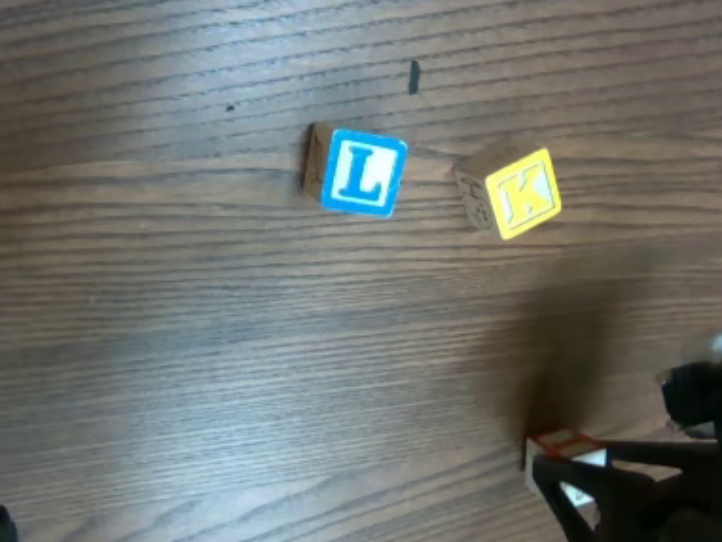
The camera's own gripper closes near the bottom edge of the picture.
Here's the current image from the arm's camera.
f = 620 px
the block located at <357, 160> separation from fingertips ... 17 cm
